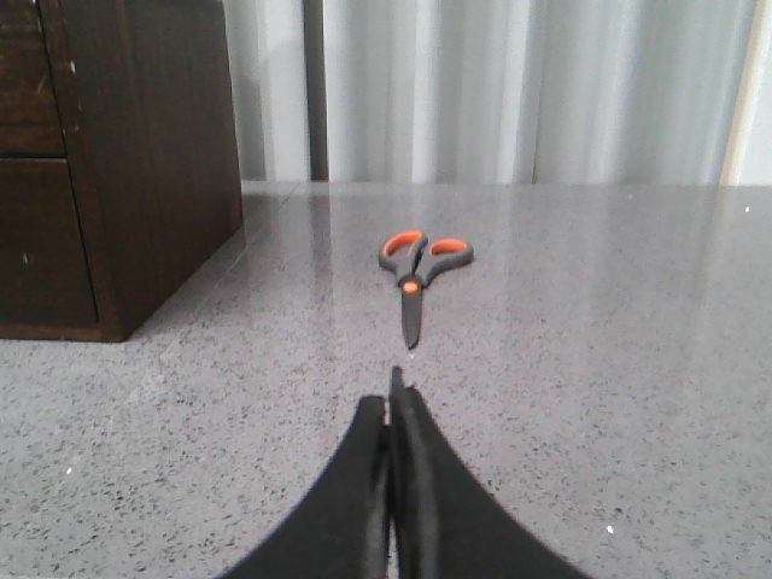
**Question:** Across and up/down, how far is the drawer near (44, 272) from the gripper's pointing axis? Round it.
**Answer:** Left by 20 cm / down by 5 cm

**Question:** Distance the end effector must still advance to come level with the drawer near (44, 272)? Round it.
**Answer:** 22 cm

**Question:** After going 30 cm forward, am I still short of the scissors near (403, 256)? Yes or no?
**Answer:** Yes

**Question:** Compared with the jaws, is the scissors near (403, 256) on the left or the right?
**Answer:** Right

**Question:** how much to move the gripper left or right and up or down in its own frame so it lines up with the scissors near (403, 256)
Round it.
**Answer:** Right by 1 cm / down by 9 cm

